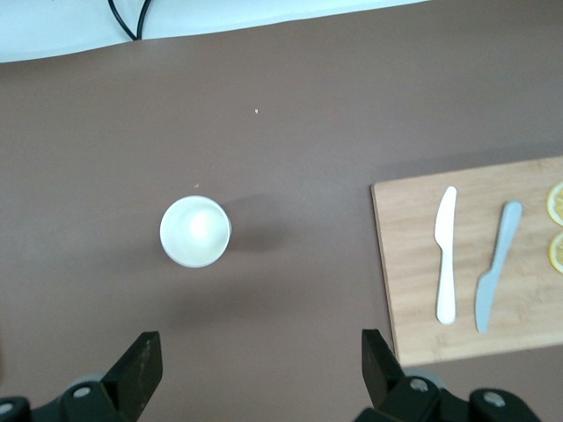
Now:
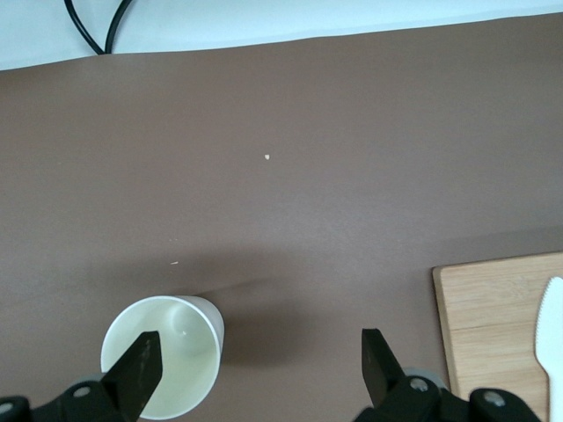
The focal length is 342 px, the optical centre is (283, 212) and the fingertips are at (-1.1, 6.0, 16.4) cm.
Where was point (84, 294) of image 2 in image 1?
[137, 209]
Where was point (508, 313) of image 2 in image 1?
[418, 211]
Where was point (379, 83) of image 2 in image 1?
[336, 54]
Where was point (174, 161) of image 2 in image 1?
[192, 116]
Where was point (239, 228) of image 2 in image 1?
[239, 161]
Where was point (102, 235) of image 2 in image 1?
[145, 169]
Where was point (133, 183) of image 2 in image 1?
[164, 132]
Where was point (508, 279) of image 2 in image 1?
[420, 189]
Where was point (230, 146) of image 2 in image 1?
[230, 104]
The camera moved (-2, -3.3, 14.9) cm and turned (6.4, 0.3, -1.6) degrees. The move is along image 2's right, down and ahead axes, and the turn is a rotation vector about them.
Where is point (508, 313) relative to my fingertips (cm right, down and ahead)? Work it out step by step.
Same point in image 1: (418, 211)
Lens distortion: small
Corrected for the turn = (418, 211) rotated by (-6.4, -0.3, 1.6) degrees = (416, 253)
Disparity in x = 416 - 508 = -92 px
Pixels from centre = 416 - 283 = 133 px
Depth = (focal length × move right - pixels from centre × move ahead) / disparity = (342 × (-2) - 133 × 14.9) / (-92) = (-684 - 1981.7) / (-92) = -2665.7 / (-92) = 29.0 cm
Right of the camera ≈ 19.3 cm
Down from the camera ≈ 8.7 cm
From the fingertips = (right, down, depth) - fingertips = (19.3, 8.7, 29.0) - (-1.1, 6.0, 16.4) = (20.4, 2.7, 12.6) cm
Between the fingers? no
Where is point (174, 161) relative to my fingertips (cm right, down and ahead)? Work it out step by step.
Same point in image 1: (192, 116)
Lens distortion: small
Corrected for the turn = (192, 116) rotated by (-6.4, -0.3, 1.6) degrees = (194, 154)
Disparity in x = 194 - 174 = 20 px
Pixels from centre = 194 - 283 = -89 px
Depth = (focal length × move right - pixels from centre × move ahead) / disparity = (342 × (-2) - (-89) × 14.9) / 20 = (-684 - (-1326.1)) / 20 = 642.1 / 20 = 32.1 cm
Right of the camera = (x - centre x) × depth / focal length = (174 - 283) × 32.1 / 342 = -10.2 cm
Down from the camera = (y - centre y) × depth / focal length = (161 - 212) × 32.1 / 342 = -4.8 cm
From the fingertips = (right, down, depth) - fingertips = (-10.2, -4.8, 32.1) - (-1.1, 6.0, 16.4) = (-9.1, -10.8, 15.7) cm
Between the fingers? no
